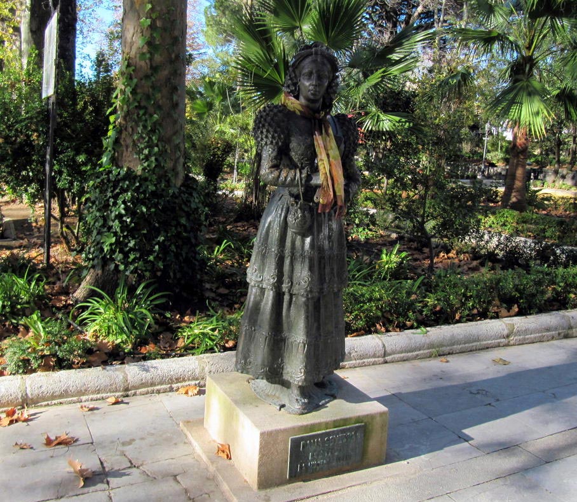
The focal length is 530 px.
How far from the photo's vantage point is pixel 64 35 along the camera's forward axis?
29.2 feet

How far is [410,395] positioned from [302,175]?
252 centimetres

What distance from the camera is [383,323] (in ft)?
18.8

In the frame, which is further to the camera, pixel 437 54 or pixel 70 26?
pixel 437 54

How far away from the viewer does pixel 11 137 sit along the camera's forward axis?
6.59 m

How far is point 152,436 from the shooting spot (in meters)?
3.65

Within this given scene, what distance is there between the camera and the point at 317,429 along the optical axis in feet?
9.96

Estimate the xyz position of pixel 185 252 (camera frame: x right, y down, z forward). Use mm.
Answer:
(-1127, 21, 5801)

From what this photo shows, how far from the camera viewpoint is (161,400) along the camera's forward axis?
4.21 meters

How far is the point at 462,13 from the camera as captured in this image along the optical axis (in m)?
25.3

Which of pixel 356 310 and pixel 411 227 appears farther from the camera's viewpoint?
pixel 411 227

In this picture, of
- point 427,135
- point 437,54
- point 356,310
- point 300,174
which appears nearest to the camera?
point 300,174

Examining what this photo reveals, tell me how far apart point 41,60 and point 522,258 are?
9309 mm

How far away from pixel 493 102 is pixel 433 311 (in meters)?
5.90

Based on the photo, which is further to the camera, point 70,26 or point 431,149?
point 70,26

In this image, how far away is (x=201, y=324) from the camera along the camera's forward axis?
5.14m

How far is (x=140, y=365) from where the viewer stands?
4.35 metres

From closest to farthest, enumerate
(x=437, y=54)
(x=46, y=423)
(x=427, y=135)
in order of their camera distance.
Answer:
(x=46, y=423) → (x=427, y=135) → (x=437, y=54)

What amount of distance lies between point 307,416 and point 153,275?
3.18m

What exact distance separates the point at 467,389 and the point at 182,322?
280cm

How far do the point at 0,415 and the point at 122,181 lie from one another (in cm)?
256

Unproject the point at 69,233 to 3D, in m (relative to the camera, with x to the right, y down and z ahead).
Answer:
(-3.36, -0.27, 8.15)

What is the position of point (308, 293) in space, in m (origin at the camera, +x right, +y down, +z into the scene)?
(0.11, 0.24, 2.94)
